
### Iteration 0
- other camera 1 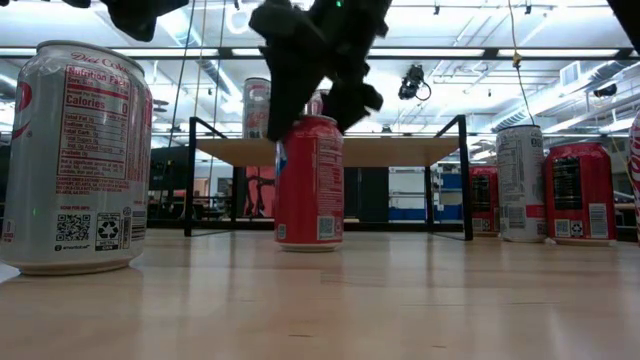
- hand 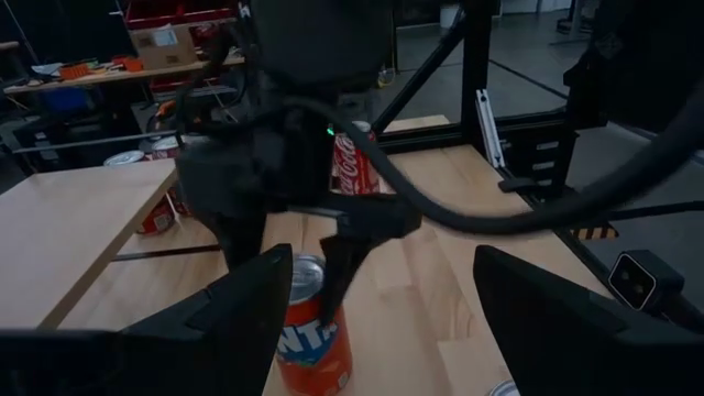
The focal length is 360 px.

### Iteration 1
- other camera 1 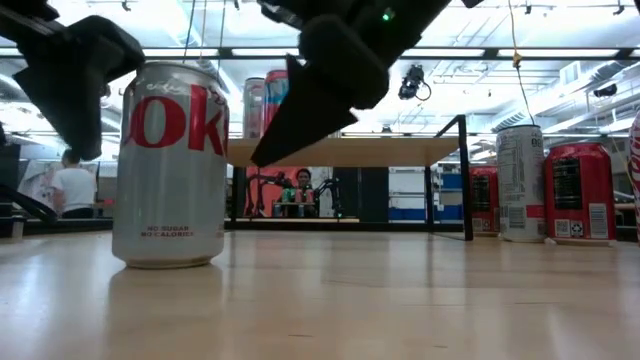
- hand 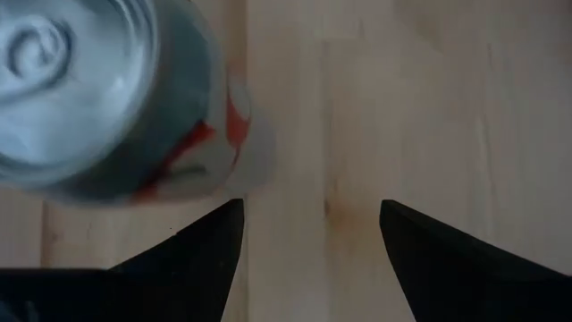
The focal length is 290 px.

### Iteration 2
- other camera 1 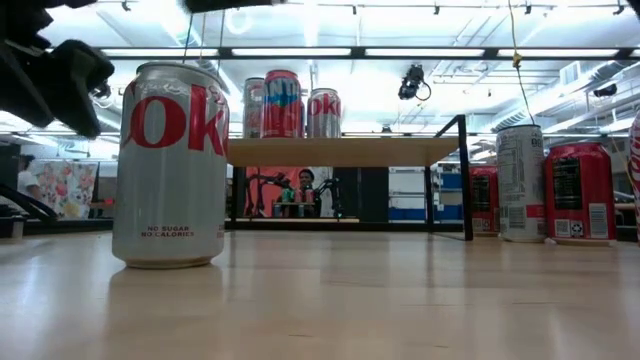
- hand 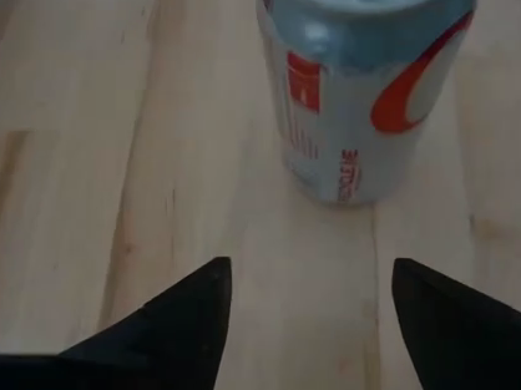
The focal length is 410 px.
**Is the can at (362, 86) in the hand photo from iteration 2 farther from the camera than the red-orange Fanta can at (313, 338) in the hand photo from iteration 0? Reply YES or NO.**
NO

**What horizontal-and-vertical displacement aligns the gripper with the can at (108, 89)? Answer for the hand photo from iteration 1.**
4.8 cm to the left, 4.9 cm up

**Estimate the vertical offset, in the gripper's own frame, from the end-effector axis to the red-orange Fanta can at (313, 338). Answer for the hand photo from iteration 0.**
13.3 cm down

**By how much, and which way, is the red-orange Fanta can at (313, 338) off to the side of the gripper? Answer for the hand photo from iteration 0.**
4.1 cm to the left

